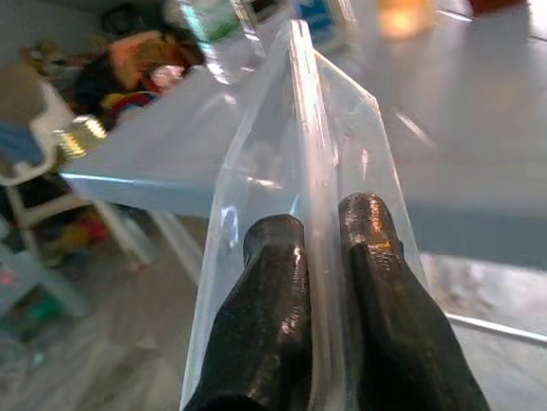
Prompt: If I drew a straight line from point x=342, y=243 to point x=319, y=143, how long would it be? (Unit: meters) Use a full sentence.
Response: Measured in 3D, the distance from point x=342, y=243 to point x=319, y=143 is 0.033 m.

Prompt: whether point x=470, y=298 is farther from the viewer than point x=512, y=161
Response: yes

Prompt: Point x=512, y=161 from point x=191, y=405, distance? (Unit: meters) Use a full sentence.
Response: The straight-line distance between point x=512, y=161 and point x=191, y=405 is 0.169 m.

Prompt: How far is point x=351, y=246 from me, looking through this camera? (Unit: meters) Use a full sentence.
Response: From where the picture was taken, point x=351, y=246 is about 0.073 m away.

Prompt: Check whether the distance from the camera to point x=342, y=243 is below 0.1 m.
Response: yes

